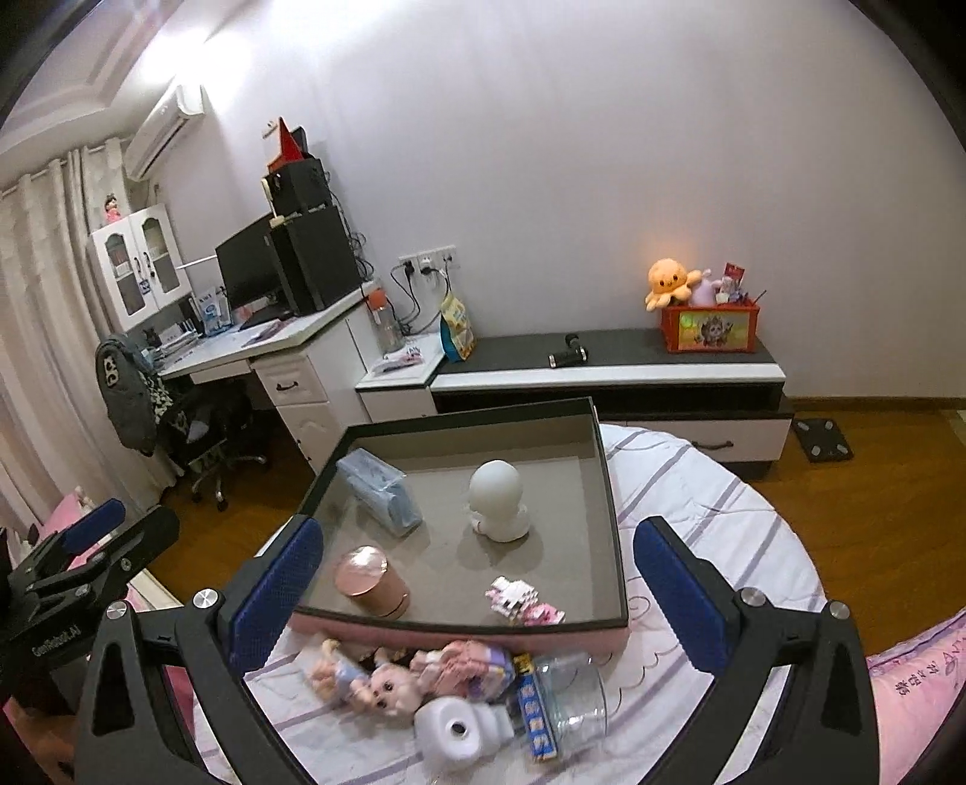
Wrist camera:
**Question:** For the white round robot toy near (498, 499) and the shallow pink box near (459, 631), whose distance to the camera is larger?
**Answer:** the white round robot toy

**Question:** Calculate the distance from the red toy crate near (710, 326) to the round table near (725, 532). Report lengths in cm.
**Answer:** 97.6 centimetres

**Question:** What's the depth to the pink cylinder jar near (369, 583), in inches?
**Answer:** 9.5 inches

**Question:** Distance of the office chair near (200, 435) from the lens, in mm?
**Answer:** 1452 millimetres

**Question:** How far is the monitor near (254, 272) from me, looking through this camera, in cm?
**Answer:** 140.0 centimetres

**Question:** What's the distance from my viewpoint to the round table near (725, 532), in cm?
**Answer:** 24.8 centimetres

